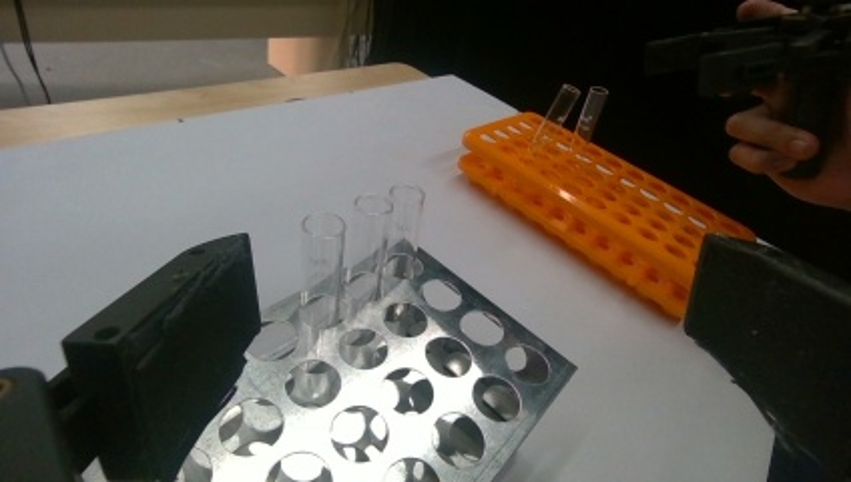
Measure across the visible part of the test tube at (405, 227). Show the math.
Physical size ≈ 4.3 cm
Edges: (403, 278), (407, 185)
Apparent size = √((407 − 403)² + (278 − 185)²) = 93 px
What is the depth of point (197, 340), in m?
0.07
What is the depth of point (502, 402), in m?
0.16
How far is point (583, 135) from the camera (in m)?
0.37
